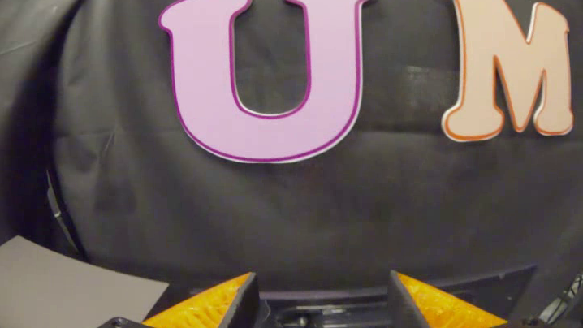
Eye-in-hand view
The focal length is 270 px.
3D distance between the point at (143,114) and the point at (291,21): 279 millimetres
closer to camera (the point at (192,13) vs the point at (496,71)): the point at (496,71)
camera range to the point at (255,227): 415 millimetres
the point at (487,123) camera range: 285 millimetres
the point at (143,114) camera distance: 383 millimetres
